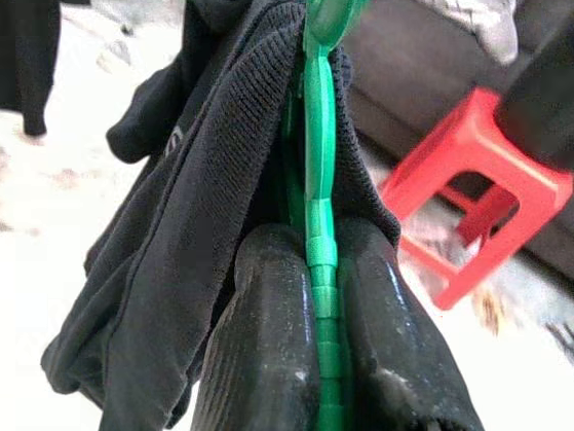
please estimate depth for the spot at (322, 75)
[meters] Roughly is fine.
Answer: 0.08 meters
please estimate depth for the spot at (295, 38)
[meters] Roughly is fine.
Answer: 0.08 meters
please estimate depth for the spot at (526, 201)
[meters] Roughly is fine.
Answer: 0.89 meters
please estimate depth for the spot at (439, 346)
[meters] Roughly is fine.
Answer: 0.06 meters
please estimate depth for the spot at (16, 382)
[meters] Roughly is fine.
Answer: 0.68 meters
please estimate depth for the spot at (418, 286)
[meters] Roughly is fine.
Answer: 1.17 meters
